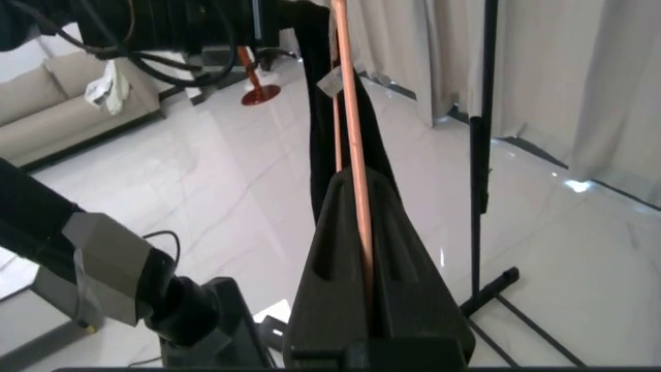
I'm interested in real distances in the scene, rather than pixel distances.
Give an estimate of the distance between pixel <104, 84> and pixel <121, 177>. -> 923 millimeters
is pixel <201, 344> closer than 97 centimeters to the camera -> Yes
